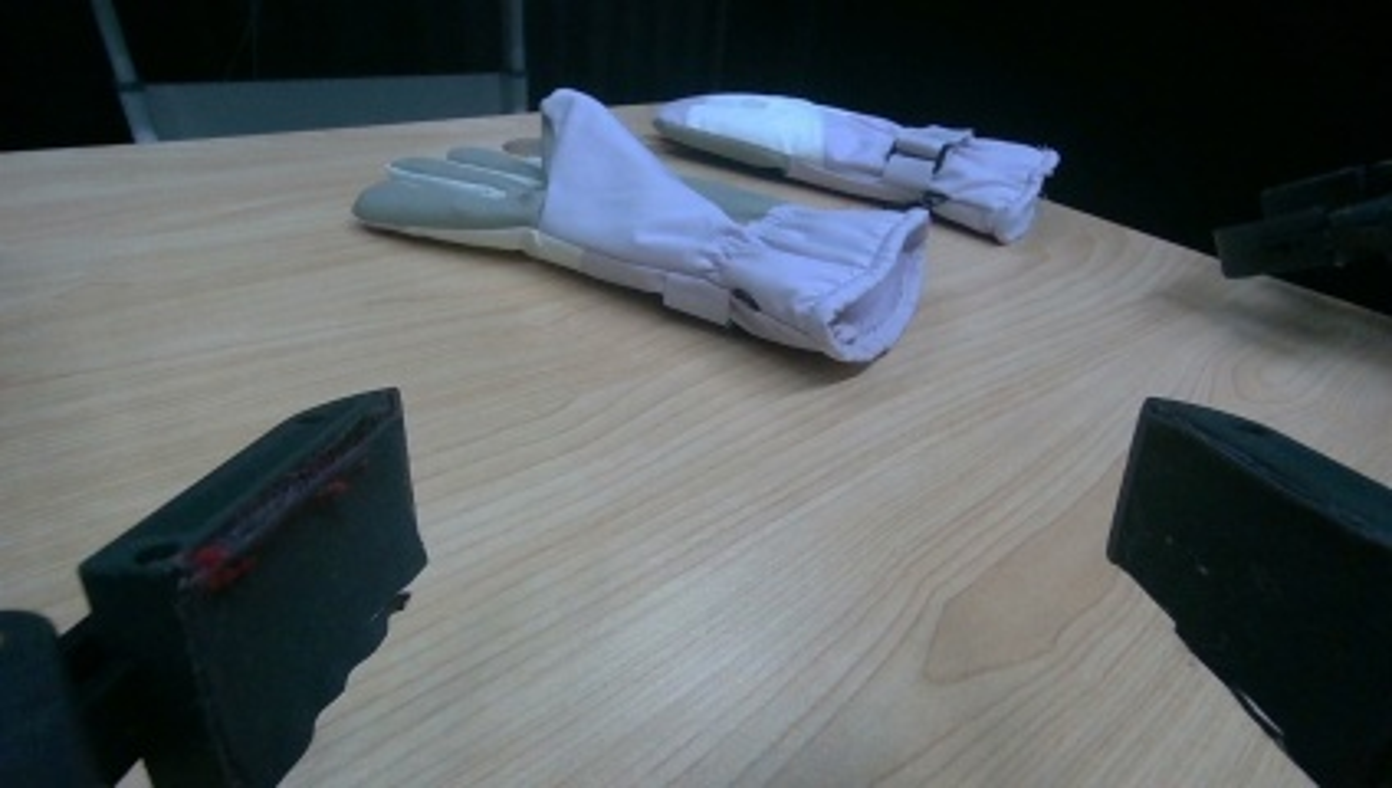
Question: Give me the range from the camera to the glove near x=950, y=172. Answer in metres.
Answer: Close to 0.392 m.

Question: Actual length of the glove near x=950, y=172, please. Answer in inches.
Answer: About 9.1 in, I think.

